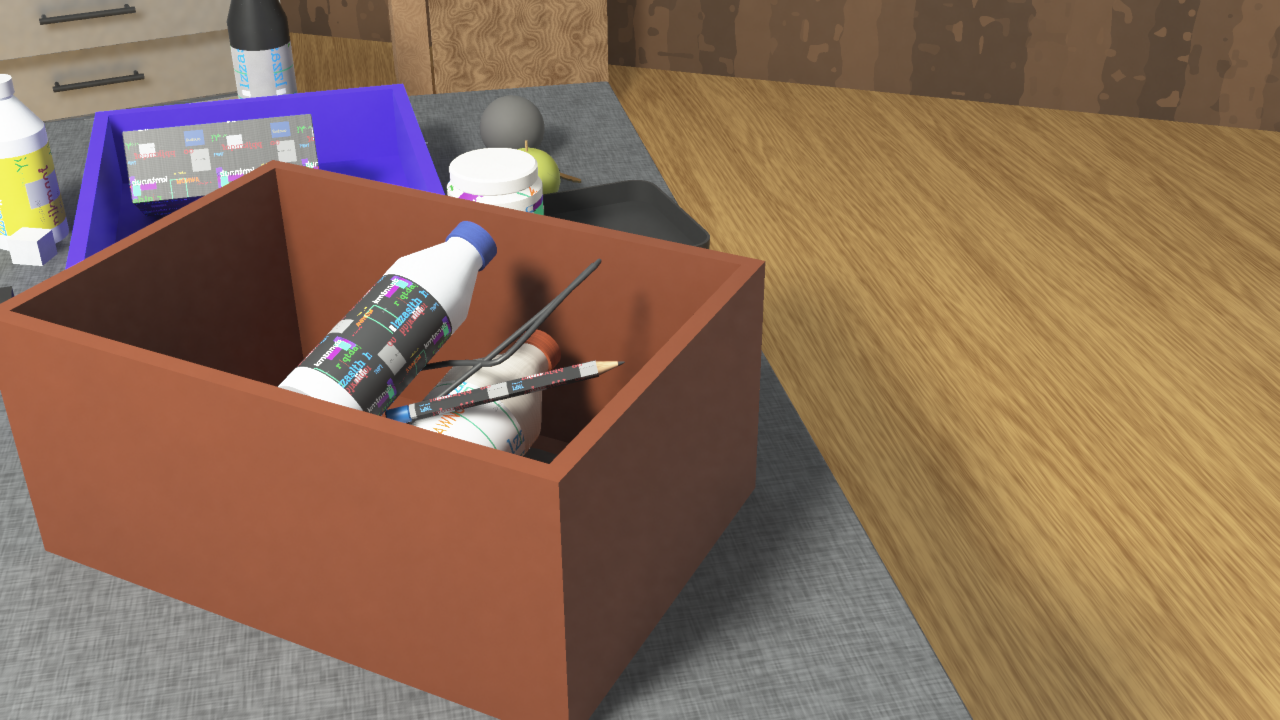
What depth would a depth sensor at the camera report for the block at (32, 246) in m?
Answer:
1.22
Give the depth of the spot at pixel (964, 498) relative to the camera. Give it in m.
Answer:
2.23
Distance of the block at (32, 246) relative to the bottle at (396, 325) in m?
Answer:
0.59
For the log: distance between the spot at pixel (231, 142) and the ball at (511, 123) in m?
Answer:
0.28
